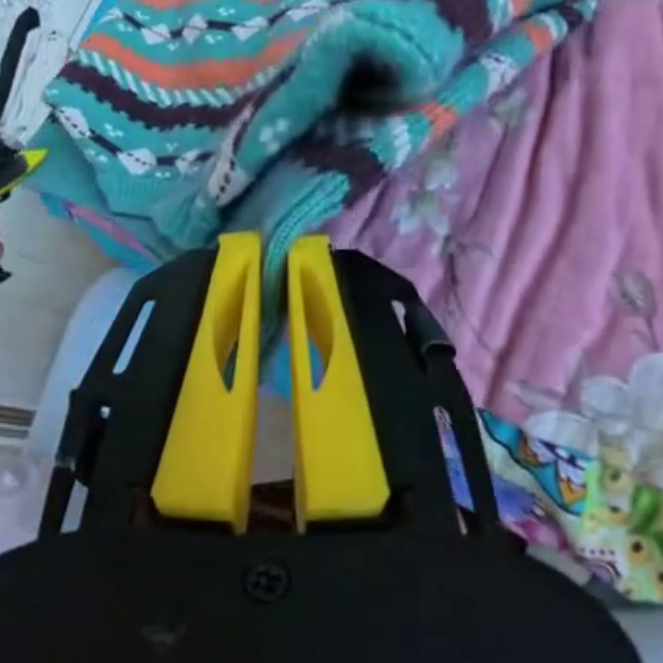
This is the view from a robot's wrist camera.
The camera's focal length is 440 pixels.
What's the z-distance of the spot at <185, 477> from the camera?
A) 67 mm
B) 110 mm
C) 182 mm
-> A
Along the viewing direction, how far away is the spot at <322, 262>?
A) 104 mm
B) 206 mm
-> A
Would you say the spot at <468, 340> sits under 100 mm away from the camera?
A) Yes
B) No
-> B
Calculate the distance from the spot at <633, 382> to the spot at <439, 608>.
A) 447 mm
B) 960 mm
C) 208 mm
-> C
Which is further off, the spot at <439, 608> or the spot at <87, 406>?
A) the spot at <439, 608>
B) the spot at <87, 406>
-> B
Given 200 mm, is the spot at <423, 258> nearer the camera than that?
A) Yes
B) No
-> B
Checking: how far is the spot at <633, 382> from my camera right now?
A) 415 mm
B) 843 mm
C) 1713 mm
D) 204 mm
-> D
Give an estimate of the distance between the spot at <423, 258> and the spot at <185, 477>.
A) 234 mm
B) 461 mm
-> A
